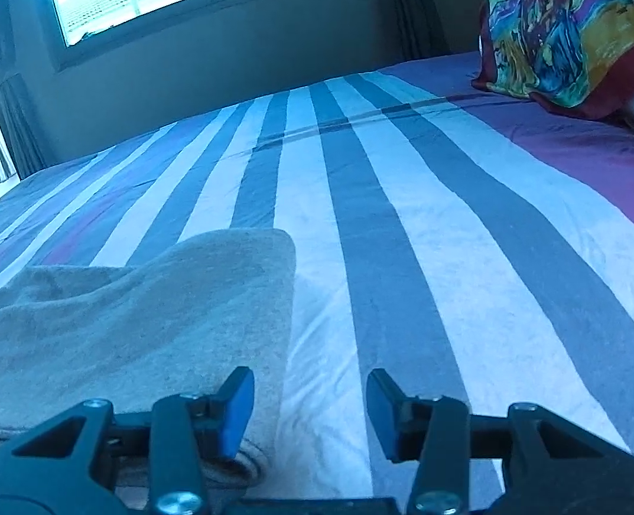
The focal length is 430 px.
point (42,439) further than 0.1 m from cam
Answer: no
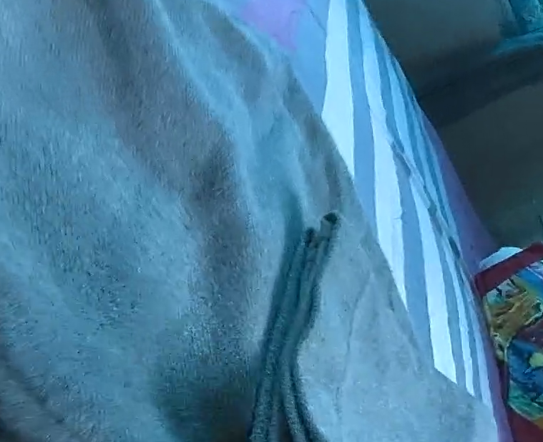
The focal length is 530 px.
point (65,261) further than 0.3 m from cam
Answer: no
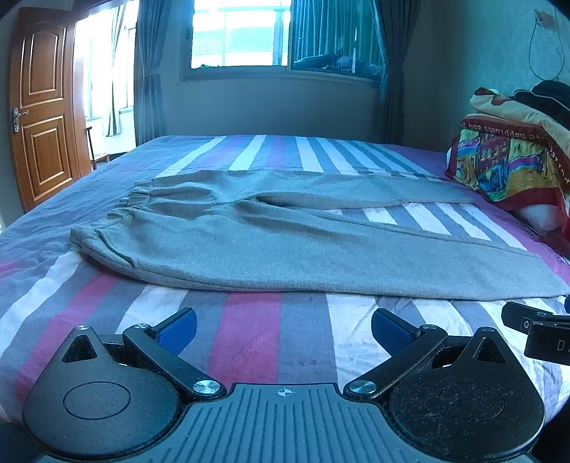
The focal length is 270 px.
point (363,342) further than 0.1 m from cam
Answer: yes
